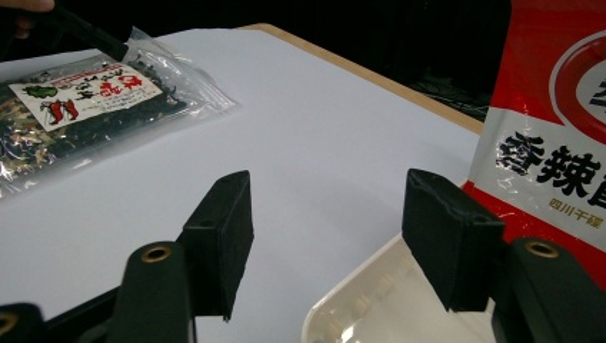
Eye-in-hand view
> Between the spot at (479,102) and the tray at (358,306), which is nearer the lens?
tray at (358,306)
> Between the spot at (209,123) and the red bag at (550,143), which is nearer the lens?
red bag at (550,143)
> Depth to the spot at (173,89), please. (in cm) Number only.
38.9
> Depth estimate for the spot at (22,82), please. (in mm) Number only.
370
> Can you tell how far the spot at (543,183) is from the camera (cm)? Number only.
19.8
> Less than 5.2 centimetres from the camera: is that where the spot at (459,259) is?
no
